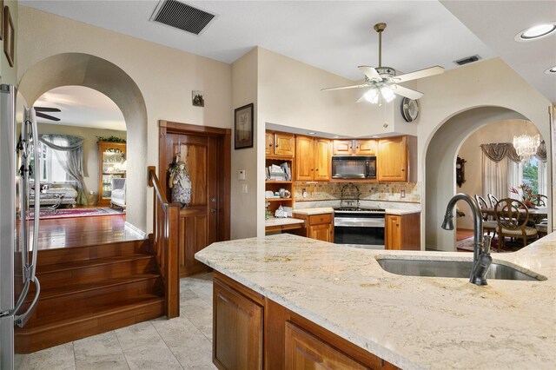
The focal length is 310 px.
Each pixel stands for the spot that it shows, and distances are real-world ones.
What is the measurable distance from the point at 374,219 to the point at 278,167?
1.78 meters

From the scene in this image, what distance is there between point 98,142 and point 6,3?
8559 mm

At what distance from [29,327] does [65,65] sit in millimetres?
2871

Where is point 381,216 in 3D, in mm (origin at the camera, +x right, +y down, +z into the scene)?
(1676, 512, 4953)

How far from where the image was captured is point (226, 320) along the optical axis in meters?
1.78

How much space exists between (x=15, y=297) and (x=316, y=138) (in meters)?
4.38

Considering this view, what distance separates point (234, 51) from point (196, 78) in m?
0.65

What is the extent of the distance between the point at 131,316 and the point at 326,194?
3818 mm

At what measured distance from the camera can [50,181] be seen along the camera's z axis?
9.69m

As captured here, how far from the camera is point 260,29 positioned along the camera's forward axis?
3.62 m

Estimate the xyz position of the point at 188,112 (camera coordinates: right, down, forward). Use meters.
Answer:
(-1.24, -1.00, 4.22)

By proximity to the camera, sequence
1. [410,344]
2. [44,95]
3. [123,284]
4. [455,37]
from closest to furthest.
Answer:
1. [410,344]
2. [123,284]
3. [455,37]
4. [44,95]

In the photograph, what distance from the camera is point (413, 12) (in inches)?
127

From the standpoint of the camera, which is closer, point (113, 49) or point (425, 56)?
point (113, 49)

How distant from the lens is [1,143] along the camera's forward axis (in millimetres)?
1592

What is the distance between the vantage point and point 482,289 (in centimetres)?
128

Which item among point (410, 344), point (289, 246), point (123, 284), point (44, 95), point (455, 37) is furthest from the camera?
point (44, 95)

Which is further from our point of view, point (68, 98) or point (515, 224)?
point (68, 98)

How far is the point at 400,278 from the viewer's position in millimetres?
1430

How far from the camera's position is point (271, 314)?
1427 mm

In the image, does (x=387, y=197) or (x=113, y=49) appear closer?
(x=113, y=49)

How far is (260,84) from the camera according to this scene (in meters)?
4.09

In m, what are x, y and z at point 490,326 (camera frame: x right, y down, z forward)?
(0.66, 0.44, 0.95)
